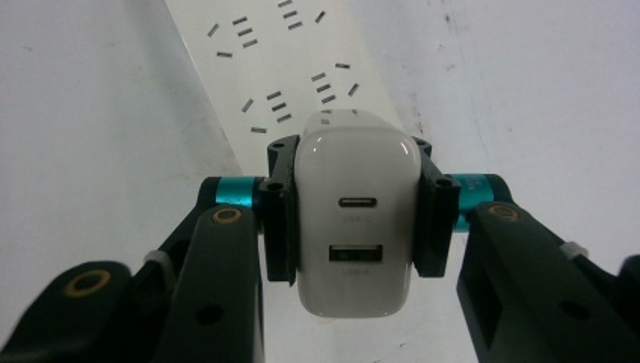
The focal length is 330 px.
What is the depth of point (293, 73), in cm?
17.0
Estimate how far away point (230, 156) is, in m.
0.19
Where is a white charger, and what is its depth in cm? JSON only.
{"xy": [356, 171], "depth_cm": 8.8}
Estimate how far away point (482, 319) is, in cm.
7.0
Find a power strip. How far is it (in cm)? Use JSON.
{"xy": [281, 56], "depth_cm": 16.9}
